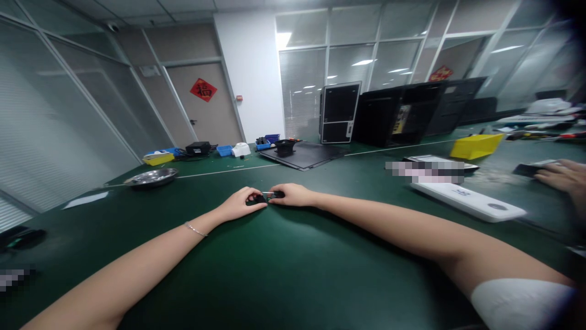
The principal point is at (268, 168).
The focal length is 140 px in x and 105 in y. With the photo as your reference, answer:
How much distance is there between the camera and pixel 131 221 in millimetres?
647

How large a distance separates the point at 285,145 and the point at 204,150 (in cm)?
60.4

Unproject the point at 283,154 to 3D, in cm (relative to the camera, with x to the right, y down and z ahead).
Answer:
(7.9, -10.0, 77.6)

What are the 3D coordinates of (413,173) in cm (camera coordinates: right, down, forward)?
(48.4, 2.3, 47.8)

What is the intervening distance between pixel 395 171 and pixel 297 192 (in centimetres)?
42.7

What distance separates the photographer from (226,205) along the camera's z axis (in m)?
0.338

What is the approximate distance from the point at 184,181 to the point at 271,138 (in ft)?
2.178

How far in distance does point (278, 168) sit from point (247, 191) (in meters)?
0.267

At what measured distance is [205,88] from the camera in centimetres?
253.9

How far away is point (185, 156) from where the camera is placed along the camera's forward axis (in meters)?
1.002

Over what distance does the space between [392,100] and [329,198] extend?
2.367 ft

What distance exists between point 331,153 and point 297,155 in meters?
0.178

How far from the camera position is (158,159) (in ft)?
2.998

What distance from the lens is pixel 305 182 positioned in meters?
0.501

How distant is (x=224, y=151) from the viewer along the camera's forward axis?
0.943 m

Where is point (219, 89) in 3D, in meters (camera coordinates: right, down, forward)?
(-0.876, -1.874, 2.587)

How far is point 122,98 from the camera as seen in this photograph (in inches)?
88.61

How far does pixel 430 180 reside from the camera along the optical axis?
1.460 ft
